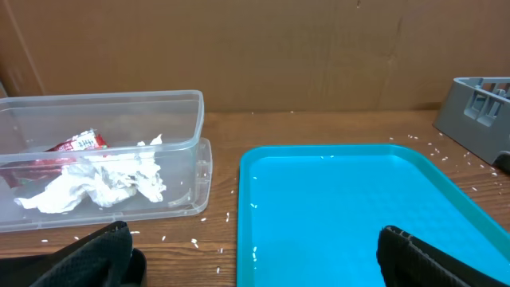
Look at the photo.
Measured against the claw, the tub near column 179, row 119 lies left.
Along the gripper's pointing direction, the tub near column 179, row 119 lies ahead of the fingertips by 0.354 m.
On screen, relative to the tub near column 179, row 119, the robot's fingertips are lower.
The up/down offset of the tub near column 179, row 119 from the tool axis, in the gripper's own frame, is 0.089 m down.
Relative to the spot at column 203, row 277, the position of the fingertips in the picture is higher.
